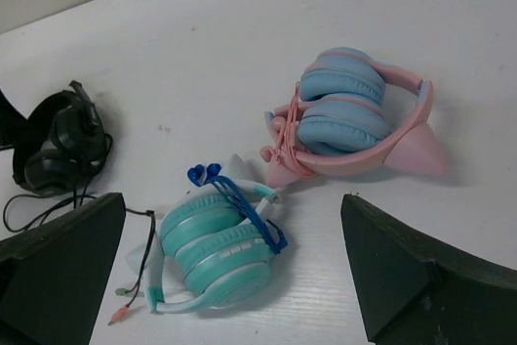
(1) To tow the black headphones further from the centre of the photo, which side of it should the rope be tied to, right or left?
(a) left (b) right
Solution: (a) left
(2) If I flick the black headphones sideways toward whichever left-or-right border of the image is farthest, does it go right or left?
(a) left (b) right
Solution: (b) right
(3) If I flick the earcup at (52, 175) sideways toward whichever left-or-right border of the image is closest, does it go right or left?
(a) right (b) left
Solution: (b) left
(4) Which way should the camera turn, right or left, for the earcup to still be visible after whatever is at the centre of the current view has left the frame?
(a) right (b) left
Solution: (b) left
